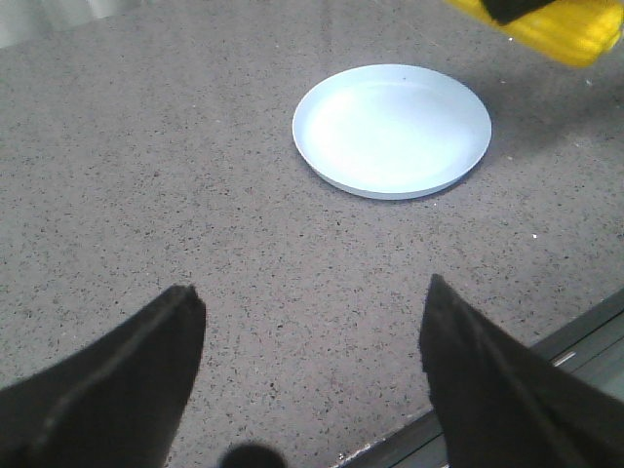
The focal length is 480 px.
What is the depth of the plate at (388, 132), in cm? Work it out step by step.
Physical size ~ 18.1 cm
Edges: (292, 132), (490, 132)
Size in pixels = 490 - 292 = 198 px
Depth = focal length * physical size / size in pixels = 480 * 18.1 / 198 = 43.9 cm
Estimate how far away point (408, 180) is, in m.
0.418
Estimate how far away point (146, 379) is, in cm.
8.7
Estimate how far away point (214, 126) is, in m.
0.491
